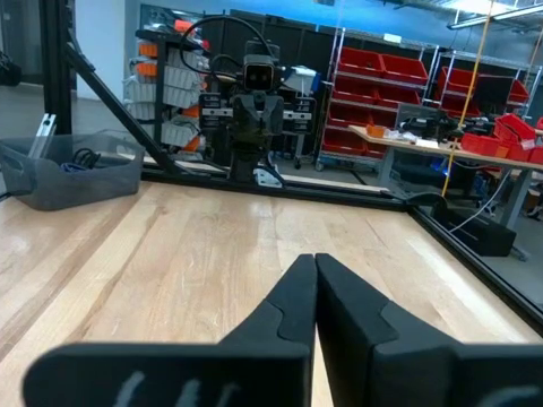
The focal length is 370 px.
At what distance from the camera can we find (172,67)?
249.5cm

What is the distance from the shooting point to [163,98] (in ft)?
8.412

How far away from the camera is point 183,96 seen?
2619 millimetres

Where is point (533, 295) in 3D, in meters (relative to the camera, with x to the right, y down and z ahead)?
(1.602, 0.564, 2.196)

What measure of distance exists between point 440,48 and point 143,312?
4940 millimetres

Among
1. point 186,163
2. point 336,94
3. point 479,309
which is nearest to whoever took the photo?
point 479,309

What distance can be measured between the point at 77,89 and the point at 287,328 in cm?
82.3

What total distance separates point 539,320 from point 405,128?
2407mm

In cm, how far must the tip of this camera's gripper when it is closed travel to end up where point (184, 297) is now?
30.8

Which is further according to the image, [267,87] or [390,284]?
[267,87]

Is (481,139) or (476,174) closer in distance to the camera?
(481,139)

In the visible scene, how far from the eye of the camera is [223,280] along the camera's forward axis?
0.428 m

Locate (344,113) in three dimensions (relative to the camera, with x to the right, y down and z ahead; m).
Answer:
(0.810, -0.995, 4.060)

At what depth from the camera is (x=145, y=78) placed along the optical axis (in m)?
2.481

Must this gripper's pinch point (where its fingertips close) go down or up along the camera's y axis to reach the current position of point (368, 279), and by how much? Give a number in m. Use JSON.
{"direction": "down", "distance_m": 0.081}

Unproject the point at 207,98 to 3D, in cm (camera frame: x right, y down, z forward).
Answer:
(-9.5, -15.6, 55.1)

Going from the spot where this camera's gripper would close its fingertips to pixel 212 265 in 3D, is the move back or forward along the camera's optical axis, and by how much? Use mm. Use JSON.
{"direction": "forward", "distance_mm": 349}

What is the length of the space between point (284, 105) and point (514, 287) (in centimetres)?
41.5

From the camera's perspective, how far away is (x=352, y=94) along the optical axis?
397.2cm

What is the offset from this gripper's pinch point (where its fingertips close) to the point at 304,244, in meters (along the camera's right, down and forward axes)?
(0.039, 0.043, 0.445)

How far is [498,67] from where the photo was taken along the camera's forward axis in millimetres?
4264

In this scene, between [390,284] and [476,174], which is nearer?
[390,284]

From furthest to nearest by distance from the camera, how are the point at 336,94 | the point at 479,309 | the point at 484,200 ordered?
the point at 336,94
the point at 484,200
the point at 479,309

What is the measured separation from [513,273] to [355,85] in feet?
8.061

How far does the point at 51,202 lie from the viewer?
1.753 ft

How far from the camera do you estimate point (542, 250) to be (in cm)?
294.4

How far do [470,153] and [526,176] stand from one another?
2.400 feet
